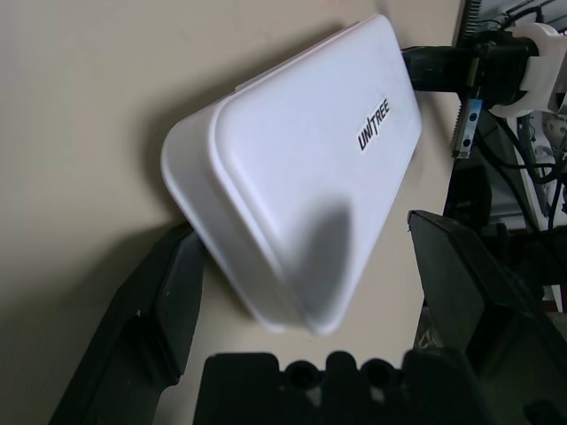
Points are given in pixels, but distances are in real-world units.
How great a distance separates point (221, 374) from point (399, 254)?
223 millimetres

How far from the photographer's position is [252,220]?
0.100 metres

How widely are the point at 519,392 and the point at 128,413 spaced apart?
0.263 ft

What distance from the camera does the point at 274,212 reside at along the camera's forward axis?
4.04 inches

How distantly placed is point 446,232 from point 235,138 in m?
0.065

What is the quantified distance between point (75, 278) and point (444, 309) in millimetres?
100

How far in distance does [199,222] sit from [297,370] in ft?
0.188

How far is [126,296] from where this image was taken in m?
0.080

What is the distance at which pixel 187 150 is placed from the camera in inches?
3.84

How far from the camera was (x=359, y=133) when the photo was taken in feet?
0.506

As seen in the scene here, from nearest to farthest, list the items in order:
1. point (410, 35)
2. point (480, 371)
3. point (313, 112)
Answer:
1. point (480, 371)
2. point (313, 112)
3. point (410, 35)

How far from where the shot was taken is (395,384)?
0.062 metres

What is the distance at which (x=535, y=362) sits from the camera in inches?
2.60

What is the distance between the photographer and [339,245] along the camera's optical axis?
127mm

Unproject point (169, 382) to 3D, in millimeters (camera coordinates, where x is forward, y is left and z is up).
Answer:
(87, 29, -42)

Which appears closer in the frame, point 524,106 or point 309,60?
point 309,60

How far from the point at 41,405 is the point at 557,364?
4.40 inches

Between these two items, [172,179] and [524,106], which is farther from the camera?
[524,106]

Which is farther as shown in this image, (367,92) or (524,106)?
(524,106)

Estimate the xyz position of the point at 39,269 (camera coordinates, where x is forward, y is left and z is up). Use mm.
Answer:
(85, 61, -14)

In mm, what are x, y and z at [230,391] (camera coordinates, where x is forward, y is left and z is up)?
(60, 9, -31)

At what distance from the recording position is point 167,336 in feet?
0.267

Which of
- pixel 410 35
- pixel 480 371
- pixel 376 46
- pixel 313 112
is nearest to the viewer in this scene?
pixel 480 371
